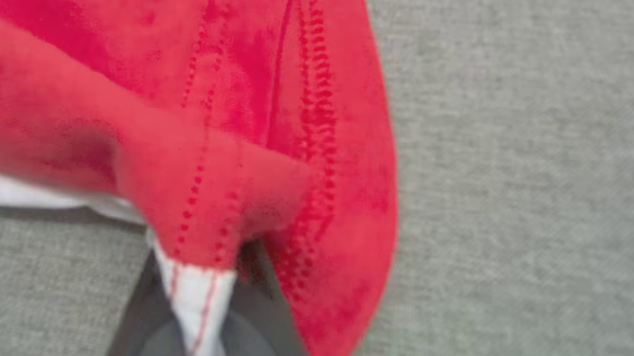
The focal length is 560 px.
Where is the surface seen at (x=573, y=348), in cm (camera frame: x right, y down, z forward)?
(4.0, 2.7, 9.6)

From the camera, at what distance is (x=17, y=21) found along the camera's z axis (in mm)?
114

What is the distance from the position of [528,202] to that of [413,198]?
0.068ft

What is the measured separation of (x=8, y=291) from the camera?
89 mm

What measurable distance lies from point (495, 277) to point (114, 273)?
6.6cm

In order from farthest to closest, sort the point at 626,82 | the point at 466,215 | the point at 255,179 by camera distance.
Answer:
the point at 626,82, the point at 466,215, the point at 255,179

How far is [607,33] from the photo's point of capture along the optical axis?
13.9 centimetres

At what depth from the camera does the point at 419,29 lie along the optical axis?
134 mm

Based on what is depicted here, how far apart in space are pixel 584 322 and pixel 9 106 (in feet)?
0.348

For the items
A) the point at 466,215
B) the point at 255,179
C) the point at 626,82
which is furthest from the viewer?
the point at 626,82

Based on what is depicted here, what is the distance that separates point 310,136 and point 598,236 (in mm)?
54

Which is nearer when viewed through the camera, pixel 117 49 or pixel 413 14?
pixel 117 49

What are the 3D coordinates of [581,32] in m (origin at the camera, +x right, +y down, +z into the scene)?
(0.059, -0.033, 0.139)

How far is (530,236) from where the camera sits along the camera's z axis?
10.6cm

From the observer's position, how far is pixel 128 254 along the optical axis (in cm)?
9.6

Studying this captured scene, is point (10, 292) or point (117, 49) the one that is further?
point (117, 49)

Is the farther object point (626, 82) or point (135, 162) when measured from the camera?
point (626, 82)

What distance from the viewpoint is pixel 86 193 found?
0.099 metres

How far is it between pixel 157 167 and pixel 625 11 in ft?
0.394

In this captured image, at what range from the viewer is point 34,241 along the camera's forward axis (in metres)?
0.095

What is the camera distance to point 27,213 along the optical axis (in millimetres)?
100

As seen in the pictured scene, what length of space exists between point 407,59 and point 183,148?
0.063 metres

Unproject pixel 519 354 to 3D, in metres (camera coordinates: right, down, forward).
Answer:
(0.031, 0.028, 0.094)
